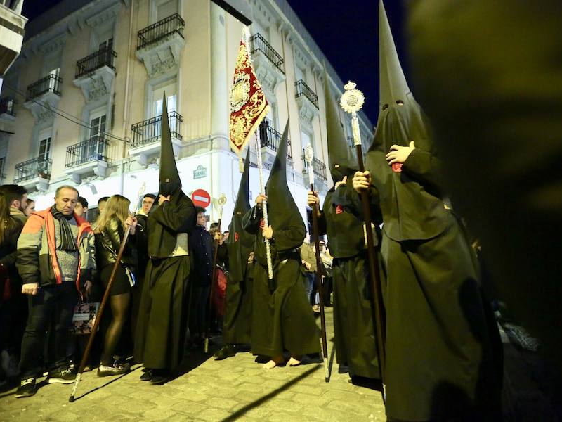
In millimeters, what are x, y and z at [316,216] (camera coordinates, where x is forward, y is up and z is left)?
(3475, -57, -384)

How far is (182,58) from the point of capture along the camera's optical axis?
11.8 m

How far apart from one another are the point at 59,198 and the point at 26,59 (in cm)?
2003

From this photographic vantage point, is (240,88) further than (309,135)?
No

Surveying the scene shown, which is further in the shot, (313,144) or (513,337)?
(313,144)

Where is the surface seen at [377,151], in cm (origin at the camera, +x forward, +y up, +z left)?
(235, 44, -70)

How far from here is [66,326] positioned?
346 centimetres

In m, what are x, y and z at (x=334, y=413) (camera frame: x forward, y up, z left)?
(2.22, -1.41, -0.37)

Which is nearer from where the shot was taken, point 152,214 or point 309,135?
point 152,214

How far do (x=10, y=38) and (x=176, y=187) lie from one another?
2.66 metres

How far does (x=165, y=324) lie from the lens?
3.24m

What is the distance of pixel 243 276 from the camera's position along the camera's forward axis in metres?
4.52

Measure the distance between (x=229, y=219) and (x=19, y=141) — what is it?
46.5ft

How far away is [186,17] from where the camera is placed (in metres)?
12.1

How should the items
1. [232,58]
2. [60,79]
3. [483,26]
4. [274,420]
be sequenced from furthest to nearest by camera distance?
[60,79], [232,58], [274,420], [483,26]

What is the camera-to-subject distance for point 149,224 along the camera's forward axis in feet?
12.1

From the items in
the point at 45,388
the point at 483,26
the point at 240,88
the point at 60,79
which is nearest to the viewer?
the point at 483,26

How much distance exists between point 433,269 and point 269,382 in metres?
1.92

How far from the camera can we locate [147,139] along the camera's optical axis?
11.7 metres

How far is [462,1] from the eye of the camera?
44 cm

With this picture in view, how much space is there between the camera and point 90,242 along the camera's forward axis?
370 centimetres

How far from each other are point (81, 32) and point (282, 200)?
1731 centimetres

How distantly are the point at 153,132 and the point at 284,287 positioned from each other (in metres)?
10.0
